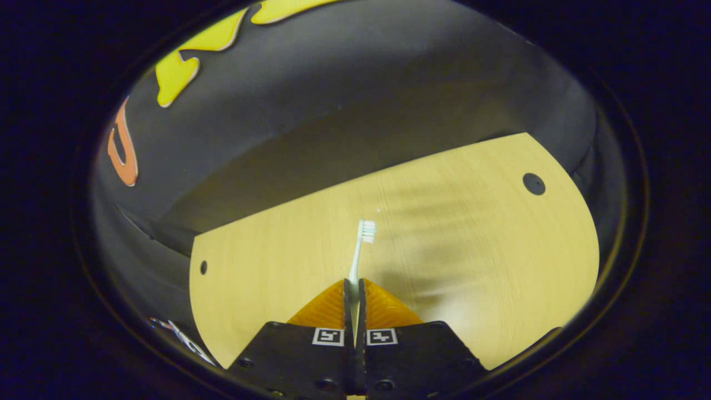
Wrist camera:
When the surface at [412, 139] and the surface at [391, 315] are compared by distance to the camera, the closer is the surface at [391, 315].
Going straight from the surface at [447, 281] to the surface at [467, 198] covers 5.5 inches.
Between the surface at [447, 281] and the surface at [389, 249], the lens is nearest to the surface at [447, 281].
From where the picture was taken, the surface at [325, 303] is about 4.1 inches away.
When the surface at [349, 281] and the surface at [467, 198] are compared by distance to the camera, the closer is the surface at [349, 281].
